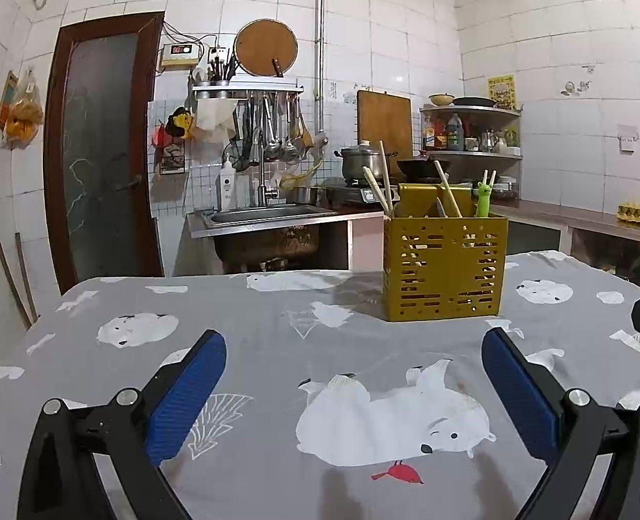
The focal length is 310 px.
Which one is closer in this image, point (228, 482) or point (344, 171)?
point (228, 482)

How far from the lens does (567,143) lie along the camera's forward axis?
1433mm

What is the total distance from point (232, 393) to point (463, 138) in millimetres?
2177

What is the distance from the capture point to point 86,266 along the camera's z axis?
52.25 inches

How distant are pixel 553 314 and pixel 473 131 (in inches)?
79.08

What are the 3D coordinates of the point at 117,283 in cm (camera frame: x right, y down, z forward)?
(-38.0, 4.8, 49.3)

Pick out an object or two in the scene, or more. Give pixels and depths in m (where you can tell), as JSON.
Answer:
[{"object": "grey bear-print cloth", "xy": [262, 328], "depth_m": 0.365}, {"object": "yellow perforated utensil holder", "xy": [446, 267], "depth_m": 0.349}, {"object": "door", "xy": [101, 151], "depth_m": 1.221}, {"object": "pot", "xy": [360, 161]}, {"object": "green snail-shaped utensil", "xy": [485, 197], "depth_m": 0.382}, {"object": "sink", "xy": [267, 214]}]

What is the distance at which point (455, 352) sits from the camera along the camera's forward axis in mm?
288

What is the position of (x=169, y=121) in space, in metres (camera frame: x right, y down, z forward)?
(-0.688, -0.603, 1.178)

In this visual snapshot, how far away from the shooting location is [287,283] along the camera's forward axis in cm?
49.9

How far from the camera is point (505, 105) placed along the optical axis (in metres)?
1.791

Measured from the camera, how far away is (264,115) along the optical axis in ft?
4.743

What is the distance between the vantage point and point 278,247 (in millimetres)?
1217

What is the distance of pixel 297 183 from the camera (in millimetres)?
1643

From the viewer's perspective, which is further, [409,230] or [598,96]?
[598,96]

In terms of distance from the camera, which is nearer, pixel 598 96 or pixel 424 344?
pixel 424 344

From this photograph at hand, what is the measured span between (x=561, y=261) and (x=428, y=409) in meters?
0.524

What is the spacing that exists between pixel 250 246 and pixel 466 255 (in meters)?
0.940
